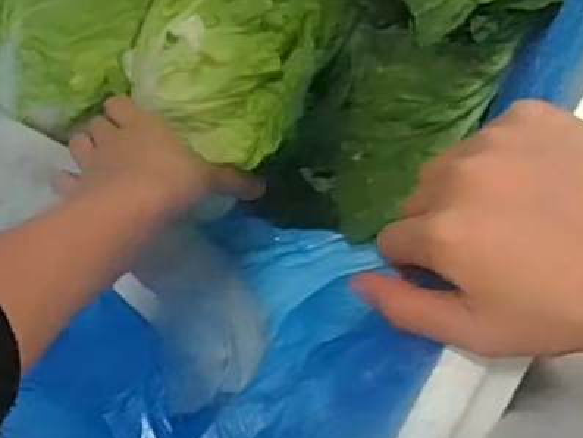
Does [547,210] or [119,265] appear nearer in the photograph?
[547,210]

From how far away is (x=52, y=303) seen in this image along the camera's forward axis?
288mm

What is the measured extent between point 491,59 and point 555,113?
0.209 m

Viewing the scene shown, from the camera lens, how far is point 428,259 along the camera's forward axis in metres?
0.279

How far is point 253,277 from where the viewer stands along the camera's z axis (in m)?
0.547

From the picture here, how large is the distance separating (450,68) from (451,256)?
25.1 centimetres

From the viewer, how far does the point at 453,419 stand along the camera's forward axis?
0.972ft

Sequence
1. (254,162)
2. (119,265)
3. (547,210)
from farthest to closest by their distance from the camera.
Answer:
1. (254,162)
2. (119,265)
3. (547,210)

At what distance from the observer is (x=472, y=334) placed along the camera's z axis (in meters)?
0.281

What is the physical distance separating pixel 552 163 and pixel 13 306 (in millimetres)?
180

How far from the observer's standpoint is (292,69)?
44.3cm

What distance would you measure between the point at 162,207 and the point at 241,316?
0.583 ft

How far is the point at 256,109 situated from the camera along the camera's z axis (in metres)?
0.442

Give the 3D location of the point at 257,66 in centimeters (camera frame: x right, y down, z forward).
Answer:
(-1.8, -7.9, 43.0)

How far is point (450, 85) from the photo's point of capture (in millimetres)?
500

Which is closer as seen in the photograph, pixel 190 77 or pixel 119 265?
pixel 119 265

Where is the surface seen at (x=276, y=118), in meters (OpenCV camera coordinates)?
(-0.008, -0.054, 0.440)

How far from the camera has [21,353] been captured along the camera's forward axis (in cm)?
26.9

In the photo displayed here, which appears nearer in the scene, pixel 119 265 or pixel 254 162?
pixel 119 265

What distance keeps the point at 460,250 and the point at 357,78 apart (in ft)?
0.930

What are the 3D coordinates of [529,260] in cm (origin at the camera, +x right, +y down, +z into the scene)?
(7.4, 1.2, 26.4)

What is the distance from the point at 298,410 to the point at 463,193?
3.40 inches

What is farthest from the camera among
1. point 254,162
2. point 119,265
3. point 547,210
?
point 254,162
